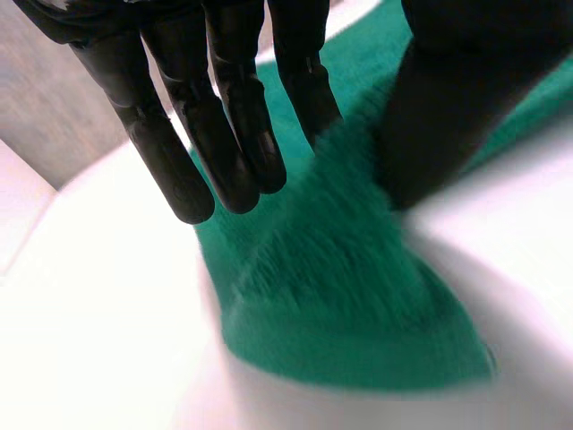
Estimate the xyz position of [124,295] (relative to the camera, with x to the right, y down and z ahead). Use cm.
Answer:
(-10.9, 5.2, 23.5)

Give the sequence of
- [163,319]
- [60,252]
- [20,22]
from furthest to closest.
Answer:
[20,22] → [60,252] → [163,319]

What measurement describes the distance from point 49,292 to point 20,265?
0.425 ft

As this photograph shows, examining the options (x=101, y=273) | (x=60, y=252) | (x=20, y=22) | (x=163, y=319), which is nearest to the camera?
(x=163, y=319)

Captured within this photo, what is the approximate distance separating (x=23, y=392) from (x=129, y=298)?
7.8 cm

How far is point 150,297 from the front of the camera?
0.727 ft

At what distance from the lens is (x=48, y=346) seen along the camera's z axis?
234 mm

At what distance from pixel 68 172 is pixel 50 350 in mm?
460

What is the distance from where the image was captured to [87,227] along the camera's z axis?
0.37 metres

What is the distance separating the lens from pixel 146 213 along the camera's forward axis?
321mm

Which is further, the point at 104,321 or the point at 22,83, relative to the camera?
the point at 22,83

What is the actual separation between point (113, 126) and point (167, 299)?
483mm

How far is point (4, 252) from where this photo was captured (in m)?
0.40

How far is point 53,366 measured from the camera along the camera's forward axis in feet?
0.71

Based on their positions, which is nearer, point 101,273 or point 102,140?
point 101,273

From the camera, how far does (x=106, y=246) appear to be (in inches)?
12.08

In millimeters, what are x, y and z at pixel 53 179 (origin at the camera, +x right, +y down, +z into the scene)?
(-398, -65, 592)

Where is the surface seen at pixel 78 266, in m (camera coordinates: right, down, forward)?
(-0.183, 0.043, 0.306)

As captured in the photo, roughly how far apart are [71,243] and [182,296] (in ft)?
0.72

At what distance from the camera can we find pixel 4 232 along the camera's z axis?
423 millimetres

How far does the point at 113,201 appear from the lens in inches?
15.74

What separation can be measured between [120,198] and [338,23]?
1.258ft
